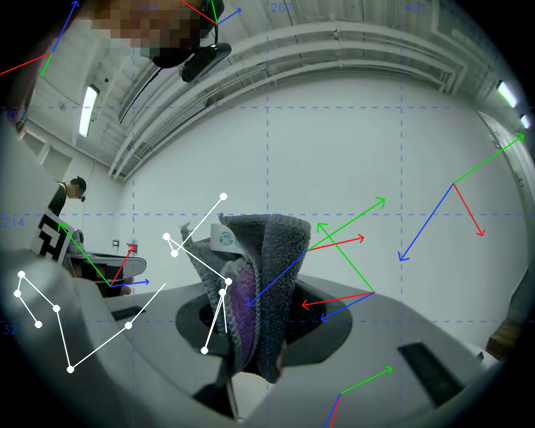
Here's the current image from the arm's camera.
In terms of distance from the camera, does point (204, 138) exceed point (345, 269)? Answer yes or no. yes
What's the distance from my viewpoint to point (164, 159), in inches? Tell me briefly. Relative to the camera, point (164, 159) sits at a depth of 48.9 in.
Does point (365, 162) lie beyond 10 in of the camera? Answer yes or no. yes
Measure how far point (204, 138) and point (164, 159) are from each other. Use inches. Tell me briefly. A straight line from point (204, 138) to point (164, 159) would be 28.9 in long.
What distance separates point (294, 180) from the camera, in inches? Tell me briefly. Relative to the camera, point (294, 180) sits at a depth of 23.1 in.
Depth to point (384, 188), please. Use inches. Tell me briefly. The distance from the camera to point (384, 188) is 17.0 in.
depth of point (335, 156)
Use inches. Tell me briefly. The camera sees point (335, 156) at a depth of 21.8 in.
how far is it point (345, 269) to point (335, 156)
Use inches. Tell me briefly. Between point (345, 269) and point (335, 156), the distance is 20.4 in.
